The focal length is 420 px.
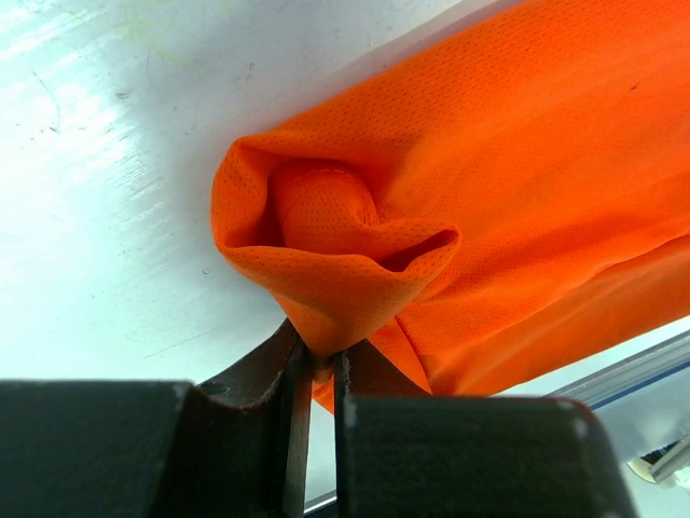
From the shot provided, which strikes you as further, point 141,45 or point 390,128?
point 390,128

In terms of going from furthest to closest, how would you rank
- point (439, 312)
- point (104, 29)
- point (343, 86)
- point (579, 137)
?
point (439, 312)
point (579, 137)
point (343, 86)
point (104, 29)

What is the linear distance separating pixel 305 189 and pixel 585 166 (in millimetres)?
94

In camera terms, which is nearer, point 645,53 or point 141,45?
point 141,45

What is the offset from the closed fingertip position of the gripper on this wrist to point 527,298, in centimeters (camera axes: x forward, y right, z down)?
(1.2, 7.6, -0.4)

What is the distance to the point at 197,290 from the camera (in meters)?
0.13

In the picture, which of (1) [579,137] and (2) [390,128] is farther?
(1) [579,137]

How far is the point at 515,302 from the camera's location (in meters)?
0.16

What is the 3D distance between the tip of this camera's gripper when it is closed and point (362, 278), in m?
0.06

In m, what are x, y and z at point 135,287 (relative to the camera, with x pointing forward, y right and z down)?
(0.122, -0.060, 0.007)

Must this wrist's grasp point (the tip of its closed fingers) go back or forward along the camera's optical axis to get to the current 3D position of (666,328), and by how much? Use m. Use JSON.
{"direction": "forward", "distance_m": 0.136}

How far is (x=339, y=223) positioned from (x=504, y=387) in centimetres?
18.0

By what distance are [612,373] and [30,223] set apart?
0.37m

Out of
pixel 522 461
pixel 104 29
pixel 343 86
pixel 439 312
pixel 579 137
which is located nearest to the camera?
pixel 522 461

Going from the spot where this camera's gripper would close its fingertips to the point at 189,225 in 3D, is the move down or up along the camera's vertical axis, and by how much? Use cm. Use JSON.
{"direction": "up", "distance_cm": 2.7}

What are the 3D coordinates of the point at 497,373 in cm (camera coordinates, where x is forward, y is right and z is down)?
(22.1, 8.1, 5.9)

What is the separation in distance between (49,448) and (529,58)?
4.42 inches

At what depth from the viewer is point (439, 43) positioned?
0.308 feet

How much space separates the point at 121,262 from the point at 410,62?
9.0 centimetres

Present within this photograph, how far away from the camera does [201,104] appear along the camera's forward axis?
9.0cm

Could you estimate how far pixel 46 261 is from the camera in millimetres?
107

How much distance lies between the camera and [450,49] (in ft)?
0.31

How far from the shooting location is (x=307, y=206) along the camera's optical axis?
0.10m

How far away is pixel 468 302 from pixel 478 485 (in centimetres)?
13.5

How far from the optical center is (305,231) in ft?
0.34

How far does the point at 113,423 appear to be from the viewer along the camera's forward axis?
32 millimetres

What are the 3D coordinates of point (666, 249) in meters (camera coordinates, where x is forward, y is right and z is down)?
(0.176, 0.137, -0.005)
